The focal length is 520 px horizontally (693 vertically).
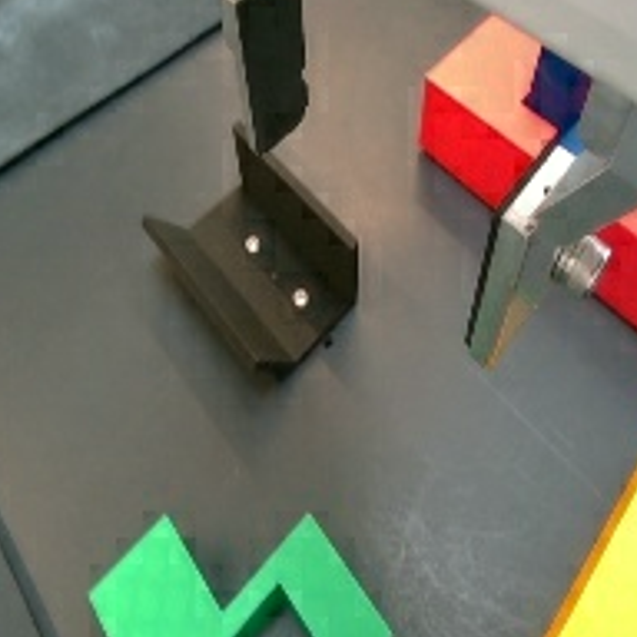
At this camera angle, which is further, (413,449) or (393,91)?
(393,91)

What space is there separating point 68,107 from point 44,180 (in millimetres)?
57

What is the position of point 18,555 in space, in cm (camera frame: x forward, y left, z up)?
(29.5, 16.8, -10.0)

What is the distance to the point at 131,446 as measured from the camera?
1.053 feet

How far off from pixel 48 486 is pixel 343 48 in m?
0.367

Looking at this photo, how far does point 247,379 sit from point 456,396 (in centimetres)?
13.4

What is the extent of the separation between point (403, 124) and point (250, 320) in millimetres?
197

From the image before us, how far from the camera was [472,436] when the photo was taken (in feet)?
1.025

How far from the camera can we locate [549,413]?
0.316 metres

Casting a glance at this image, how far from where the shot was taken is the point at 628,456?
0.990 feet

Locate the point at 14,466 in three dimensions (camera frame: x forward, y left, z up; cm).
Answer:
(31.9, 18.3, -6.7)

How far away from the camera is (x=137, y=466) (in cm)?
31.5

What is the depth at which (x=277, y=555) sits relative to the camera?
0.846 feet

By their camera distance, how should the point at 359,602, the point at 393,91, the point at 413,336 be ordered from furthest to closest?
the point at 393,91
the point at 413,336
the point at 359,602

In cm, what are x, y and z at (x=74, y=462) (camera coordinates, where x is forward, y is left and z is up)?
(31.8, 14.7, -6.6)

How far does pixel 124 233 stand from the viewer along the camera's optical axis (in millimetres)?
396

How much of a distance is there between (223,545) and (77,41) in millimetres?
348

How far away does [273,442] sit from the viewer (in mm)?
317

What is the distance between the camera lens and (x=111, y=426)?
0.327 m

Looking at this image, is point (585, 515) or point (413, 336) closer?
point (585, 515)

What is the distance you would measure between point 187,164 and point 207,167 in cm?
1.7

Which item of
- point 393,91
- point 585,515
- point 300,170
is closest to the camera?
point 585,515
